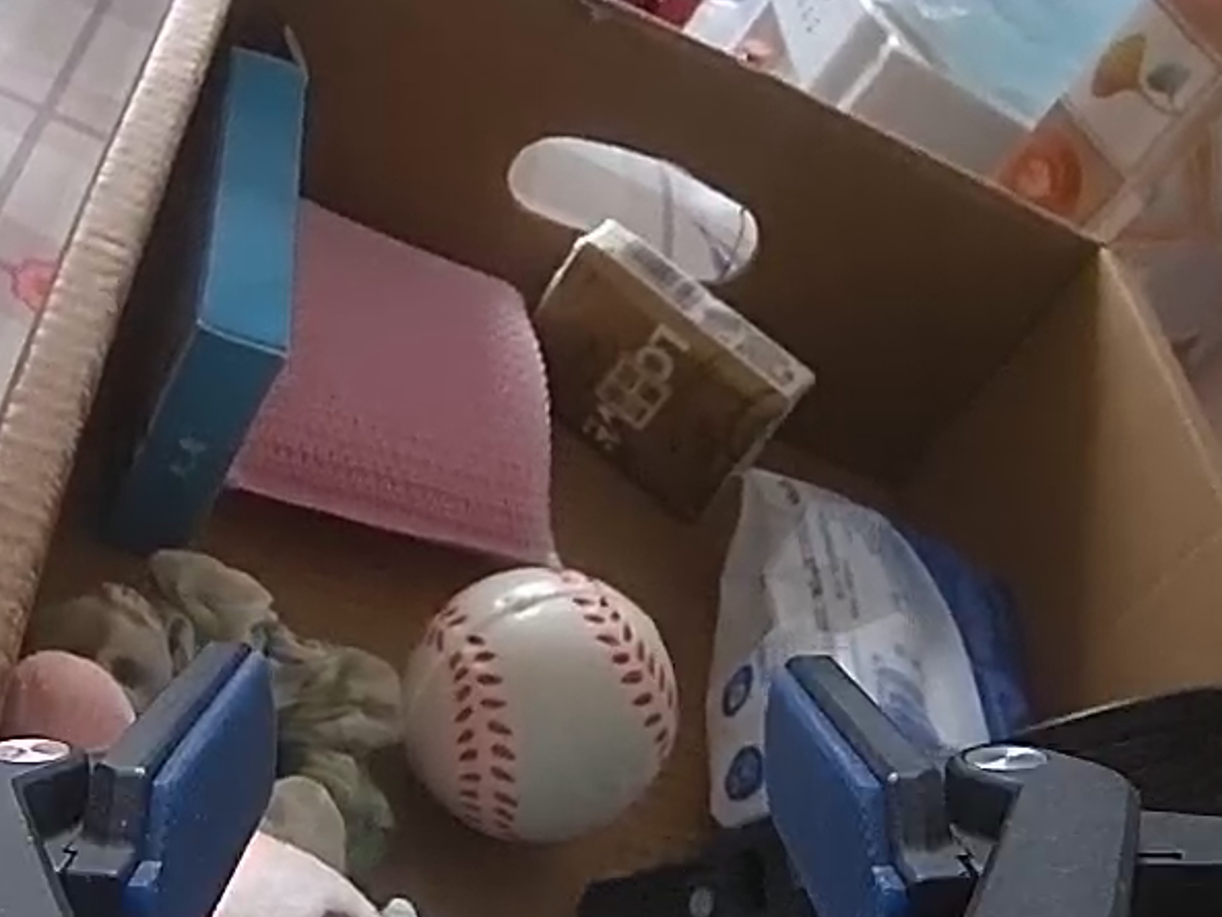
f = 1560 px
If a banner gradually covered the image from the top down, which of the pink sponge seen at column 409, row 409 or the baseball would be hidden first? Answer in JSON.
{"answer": "the pink sponge"}
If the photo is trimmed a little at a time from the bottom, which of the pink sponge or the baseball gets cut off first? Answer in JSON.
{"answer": "the baseball"}
